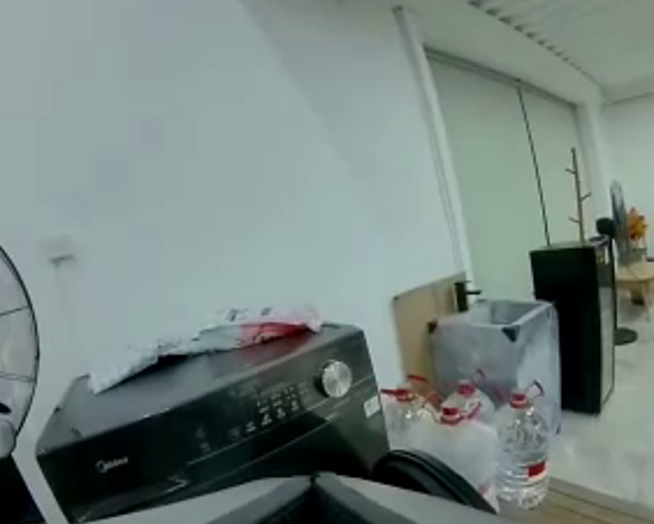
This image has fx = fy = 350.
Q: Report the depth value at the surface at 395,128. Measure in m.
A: The depth is 1.797 metres.
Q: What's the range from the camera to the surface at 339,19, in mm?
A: Maybe 1661 millimetres.
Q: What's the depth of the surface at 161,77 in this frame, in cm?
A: Depth: 115.9 centimetres.
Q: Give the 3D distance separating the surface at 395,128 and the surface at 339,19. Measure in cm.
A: I'd say 64.1 centimetres.
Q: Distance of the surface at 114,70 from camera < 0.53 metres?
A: No.
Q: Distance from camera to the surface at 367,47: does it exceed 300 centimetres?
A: No.
